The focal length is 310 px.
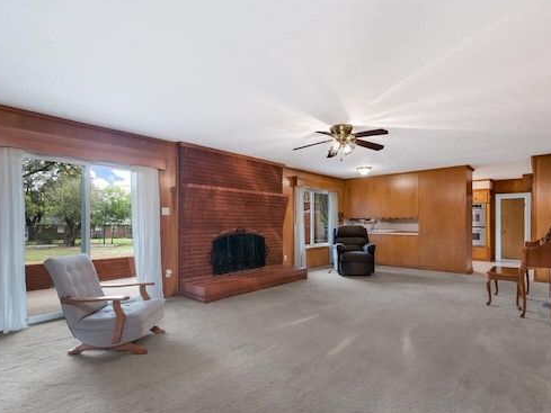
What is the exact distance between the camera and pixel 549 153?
5833mm

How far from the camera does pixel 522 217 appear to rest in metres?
9.16

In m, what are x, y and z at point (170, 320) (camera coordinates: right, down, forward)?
(-1.26, 1.38, 3.69)

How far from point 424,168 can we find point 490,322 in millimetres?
4429

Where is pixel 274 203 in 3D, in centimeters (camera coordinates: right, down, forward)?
(-2, -6, 648)

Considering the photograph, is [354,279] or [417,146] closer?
[417,146]

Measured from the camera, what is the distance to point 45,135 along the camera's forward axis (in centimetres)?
362

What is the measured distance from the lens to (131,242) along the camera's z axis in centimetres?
449

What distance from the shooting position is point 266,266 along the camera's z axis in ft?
20.4

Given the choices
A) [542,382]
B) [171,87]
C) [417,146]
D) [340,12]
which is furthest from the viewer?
[417,146]

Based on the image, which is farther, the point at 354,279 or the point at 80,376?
the point at 354,279

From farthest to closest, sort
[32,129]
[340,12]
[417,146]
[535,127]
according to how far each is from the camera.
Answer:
[417,146] > [535,127] > [32,129] > [340,12]

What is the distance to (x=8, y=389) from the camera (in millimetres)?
2177

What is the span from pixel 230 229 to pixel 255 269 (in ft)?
3.13

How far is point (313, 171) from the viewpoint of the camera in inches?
306

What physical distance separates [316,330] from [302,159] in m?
3.71

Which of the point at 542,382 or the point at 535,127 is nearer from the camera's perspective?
the point at 542,382

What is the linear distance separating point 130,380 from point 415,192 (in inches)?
285

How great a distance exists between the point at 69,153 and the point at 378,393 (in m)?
4.17

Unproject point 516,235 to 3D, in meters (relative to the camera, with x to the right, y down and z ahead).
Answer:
(7.15, 0.89, 9.21)

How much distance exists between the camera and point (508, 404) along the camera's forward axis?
1.98 meters

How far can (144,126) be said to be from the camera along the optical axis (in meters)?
4.14

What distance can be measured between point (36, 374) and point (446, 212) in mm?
7625
